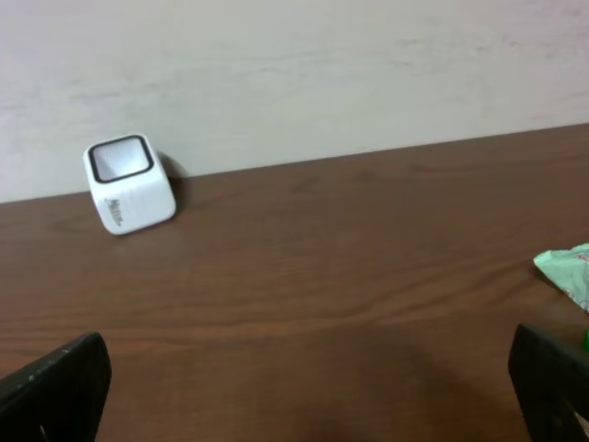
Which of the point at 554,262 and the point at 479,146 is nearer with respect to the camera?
the point at 554,262

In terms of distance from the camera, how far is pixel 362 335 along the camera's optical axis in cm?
30.8

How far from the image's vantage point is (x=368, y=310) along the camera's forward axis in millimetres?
330

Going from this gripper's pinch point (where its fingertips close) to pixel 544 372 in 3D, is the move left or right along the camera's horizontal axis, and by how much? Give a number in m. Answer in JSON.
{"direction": "right", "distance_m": 0.050}

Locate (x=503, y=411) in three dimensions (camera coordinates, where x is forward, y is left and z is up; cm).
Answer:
(24.1, -12.9, -11.8)

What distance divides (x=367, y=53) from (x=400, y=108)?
0.09 m

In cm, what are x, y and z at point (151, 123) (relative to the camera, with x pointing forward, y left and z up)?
(58.0, 20.7, 14.1)

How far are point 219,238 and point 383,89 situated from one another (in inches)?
12.38

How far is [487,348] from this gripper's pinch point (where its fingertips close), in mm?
239

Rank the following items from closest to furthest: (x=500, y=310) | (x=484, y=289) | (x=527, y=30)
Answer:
(x=500, y=310), (x=484, y=289), (x=527, y=30)

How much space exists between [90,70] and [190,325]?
40.1 centimetres

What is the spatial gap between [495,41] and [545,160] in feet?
0.57

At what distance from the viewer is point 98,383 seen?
3.55 inches

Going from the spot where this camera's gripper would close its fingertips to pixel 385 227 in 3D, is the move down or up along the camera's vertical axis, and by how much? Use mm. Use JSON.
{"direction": "up", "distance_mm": 27}

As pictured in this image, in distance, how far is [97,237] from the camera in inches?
19.64

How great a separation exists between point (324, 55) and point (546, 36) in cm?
30.4

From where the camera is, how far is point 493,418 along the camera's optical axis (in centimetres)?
23.9

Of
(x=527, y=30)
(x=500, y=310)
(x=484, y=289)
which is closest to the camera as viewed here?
(x=500, y=310)

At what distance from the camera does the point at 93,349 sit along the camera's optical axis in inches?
3.48

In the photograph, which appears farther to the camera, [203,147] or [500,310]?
[203,147]

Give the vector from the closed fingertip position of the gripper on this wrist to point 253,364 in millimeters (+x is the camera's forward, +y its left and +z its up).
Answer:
(206, 33, -73)

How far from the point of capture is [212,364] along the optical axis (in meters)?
0.31

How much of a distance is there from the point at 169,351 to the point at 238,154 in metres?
0.35

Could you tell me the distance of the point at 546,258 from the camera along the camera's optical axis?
1.053ft

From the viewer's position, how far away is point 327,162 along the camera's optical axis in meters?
0.59

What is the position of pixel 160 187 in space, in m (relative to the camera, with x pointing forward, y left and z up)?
(0.486, 0.163, 0.041)

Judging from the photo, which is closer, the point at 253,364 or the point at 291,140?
the point at 253,364
